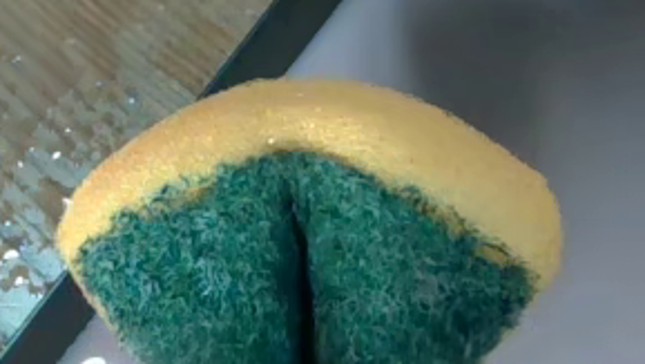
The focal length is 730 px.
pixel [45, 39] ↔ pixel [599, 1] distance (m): 0.17
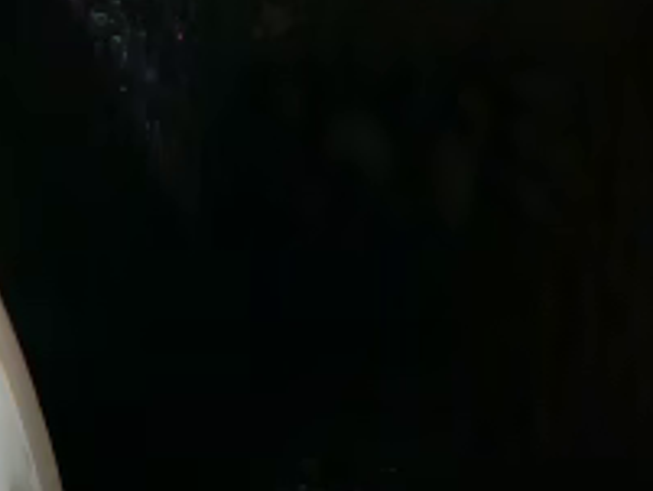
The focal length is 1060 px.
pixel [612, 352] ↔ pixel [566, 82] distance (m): 0.02
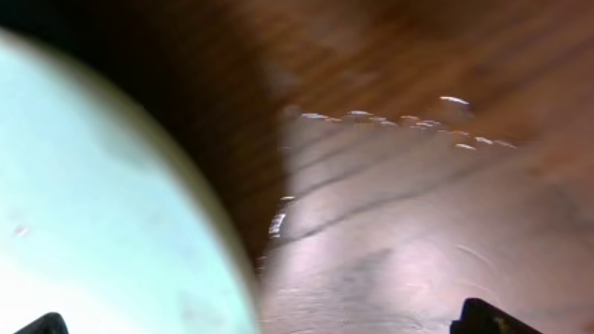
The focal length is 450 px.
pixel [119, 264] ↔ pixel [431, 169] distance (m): 0.11
